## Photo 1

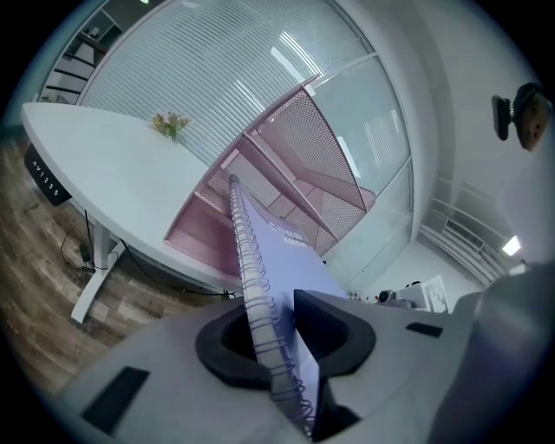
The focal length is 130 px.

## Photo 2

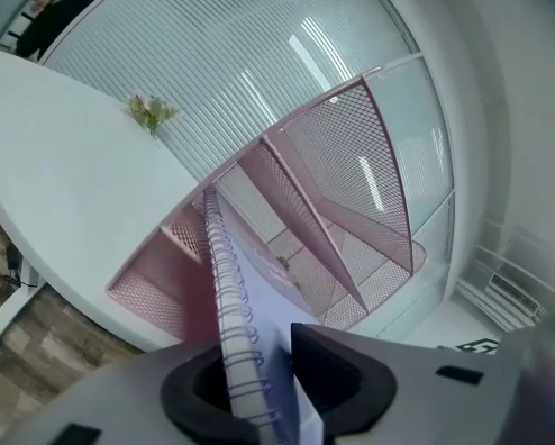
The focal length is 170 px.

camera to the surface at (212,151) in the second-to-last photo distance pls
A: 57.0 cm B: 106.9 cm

A

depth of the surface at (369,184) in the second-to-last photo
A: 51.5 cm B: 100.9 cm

B

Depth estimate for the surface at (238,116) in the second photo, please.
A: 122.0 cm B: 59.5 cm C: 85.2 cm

B

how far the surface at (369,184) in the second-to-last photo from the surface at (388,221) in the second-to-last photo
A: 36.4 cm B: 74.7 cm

B

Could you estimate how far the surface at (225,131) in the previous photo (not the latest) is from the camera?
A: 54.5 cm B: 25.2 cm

A

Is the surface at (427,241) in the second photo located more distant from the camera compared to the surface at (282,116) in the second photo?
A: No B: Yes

B

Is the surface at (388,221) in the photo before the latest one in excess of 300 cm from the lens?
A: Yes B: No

B

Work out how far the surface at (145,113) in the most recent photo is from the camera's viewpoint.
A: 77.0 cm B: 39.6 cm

B

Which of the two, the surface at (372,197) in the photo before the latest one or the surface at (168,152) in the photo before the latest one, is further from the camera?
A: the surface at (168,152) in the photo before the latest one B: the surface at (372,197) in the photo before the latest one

A

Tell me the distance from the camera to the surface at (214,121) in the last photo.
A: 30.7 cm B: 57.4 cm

B

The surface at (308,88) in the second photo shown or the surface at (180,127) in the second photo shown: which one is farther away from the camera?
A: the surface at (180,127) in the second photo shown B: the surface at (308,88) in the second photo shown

B

